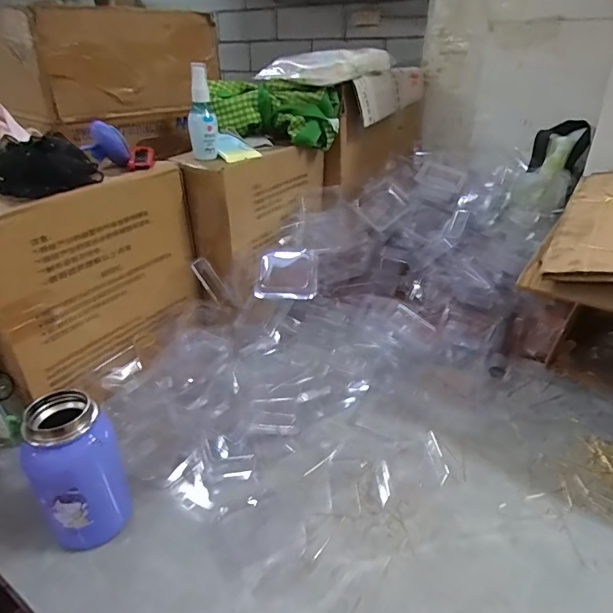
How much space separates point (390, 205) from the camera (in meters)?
0.754

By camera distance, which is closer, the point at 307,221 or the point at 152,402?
the point at 152,402

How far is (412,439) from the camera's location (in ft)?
1.766

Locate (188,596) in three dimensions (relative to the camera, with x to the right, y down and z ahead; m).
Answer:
(-0.102, 0.253, 0.389)

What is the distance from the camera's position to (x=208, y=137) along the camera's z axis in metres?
0.627

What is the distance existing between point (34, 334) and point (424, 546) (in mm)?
464

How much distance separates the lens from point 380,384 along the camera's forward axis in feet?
2.008

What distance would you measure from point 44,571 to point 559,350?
70.3 cm

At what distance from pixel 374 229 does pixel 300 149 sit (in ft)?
0.597

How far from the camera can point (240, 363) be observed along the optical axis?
2.090 feet

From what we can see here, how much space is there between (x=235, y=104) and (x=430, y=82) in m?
0.513

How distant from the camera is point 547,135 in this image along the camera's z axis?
84.4cm

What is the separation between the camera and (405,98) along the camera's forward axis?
0.898m

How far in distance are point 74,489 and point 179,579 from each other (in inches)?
4.88

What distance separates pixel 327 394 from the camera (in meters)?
0.587

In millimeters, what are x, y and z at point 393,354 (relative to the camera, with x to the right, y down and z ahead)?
(126, 70, 651)

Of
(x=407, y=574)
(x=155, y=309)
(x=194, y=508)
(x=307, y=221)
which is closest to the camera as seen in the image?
(x=407, y=574)

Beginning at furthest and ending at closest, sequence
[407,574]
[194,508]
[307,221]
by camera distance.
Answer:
[307,221]
[194,508]
[407,574]

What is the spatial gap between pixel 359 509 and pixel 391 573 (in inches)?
2.71

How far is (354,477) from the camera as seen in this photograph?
491mm

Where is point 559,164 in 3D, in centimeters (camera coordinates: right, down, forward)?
(46.8, -26.3, 82.7)

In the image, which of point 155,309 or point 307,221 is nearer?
point 155,309
